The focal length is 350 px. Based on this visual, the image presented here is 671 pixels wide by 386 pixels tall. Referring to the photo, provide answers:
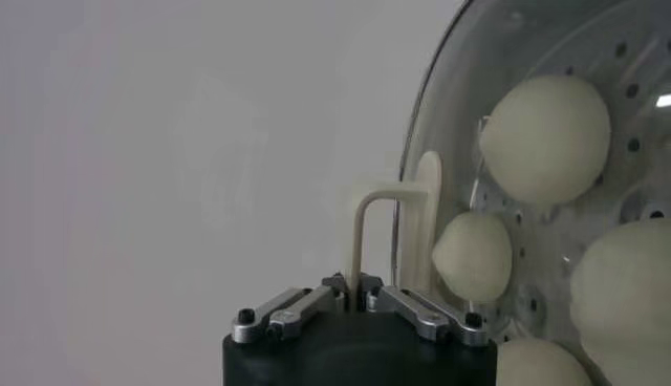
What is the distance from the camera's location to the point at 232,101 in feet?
1.51

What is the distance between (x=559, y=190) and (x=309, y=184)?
1.075ft

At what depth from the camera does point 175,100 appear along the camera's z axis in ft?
1.49

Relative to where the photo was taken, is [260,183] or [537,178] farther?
[260,183]

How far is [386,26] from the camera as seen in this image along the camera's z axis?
0.47 m

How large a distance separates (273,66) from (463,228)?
330 mm

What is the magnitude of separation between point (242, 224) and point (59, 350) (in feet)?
1.05

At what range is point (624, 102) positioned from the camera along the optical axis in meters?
0.18

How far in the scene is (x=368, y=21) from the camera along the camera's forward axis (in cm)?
46.3

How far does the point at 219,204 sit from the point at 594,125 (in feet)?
1.38

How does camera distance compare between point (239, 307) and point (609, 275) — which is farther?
point (239, 307)

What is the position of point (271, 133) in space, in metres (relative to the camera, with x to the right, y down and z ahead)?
(-0.090, -0.082, 0.468)

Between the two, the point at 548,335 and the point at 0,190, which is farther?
the point at 0,190

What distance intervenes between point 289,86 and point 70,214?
1.136 ft

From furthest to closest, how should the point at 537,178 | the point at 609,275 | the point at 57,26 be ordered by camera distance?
the point at 57,26, the point at 537,178, the point at 609,275

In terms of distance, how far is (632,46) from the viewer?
0.18m

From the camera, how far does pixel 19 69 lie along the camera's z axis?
17.35 inches

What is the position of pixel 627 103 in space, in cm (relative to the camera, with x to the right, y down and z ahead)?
(15.3, -4.8, 18.0)

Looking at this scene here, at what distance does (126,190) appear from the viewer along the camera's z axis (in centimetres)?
46.7

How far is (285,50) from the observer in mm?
458

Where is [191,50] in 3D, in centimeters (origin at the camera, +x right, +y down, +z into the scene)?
(-19.1, -18.7, 44.8)

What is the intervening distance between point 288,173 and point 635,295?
0.40 metres

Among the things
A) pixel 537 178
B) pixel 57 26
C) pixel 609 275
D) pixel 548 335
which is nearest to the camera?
pixel 609 275
